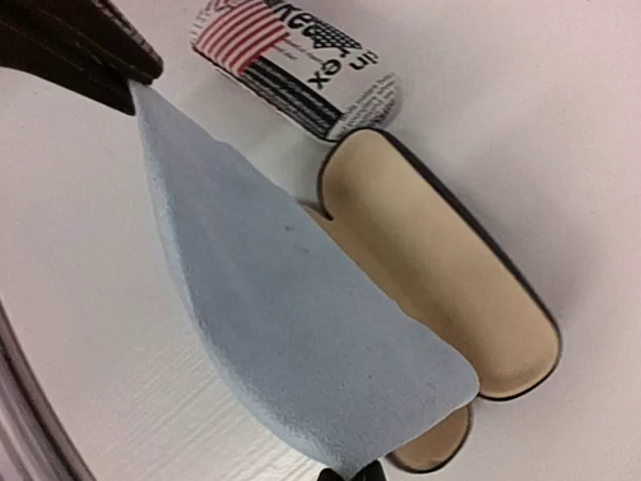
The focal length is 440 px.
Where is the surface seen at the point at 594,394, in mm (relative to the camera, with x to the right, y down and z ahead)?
(155, 87, 204)

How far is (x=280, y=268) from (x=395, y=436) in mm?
50

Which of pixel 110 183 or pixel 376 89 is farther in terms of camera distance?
pixel 110 183

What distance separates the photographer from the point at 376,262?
236 millimetres

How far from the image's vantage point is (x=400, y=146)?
0.694 ft

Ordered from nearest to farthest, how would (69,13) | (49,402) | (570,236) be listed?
(69,13) < (570,236) < (49,402)

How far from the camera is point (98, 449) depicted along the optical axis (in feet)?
0.779

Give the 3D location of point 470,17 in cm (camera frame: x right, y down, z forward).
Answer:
(10.8, -16.5, 28.0)

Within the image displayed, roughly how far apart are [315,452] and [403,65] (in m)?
0.256

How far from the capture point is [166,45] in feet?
1.024

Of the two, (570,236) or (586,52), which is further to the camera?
(586,52)

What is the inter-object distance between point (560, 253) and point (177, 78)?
285mm

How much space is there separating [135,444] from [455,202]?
0.233m

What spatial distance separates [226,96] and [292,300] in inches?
8.73

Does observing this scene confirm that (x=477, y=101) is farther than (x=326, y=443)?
Yes

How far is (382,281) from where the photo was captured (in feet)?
0.766

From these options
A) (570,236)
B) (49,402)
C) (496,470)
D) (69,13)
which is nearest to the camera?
(69,13)

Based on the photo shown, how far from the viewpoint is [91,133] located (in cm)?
30.1

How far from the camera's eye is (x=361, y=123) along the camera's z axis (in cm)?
23.5

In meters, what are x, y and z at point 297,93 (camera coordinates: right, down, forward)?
(-0.013, -0.083, 0.239)

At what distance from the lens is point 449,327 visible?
22.0 cm

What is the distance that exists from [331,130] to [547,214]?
0.444 ft

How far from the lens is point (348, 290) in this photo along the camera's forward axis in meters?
0.115
